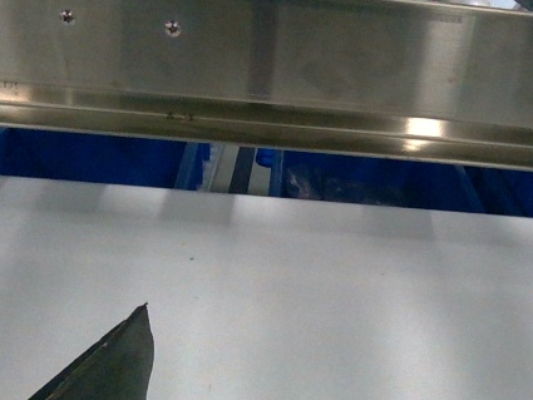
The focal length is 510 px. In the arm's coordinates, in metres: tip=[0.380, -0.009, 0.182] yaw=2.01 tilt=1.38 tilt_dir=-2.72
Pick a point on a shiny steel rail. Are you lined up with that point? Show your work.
Shiny steel rail: at (208, 50)
Going straight down, the gripper lands: below the picture
Offset right in the picture: about -0.061 m
Offset up in the picture: about 0.216 m
Picture right, in the arm's axes = (cos(yaw), sin(yaw)) = (cos(2.01), sin(2.01)) = (-0.425, 0.905)
Picture up, in the arm's axes = (-sin(yaw), cos(yaw)) = (-0.905, -0.425)
Move = offset right * picture right + offset up * picture up = -0.061 * (-0.425, 0.905) + 0.216 * (-0.905, -0.425) = (-0.170, -0.147) m
Goal = tip + move = (0.380, -0.009) + (-0.170, -0.147) = (0.210, -0.156) m
Length of the move = sqrt((-0.170)^2 + (-0.147)^2) = 0.225 m
Lined up (within 0.02 m)? 0.225 >= 0.02, so no
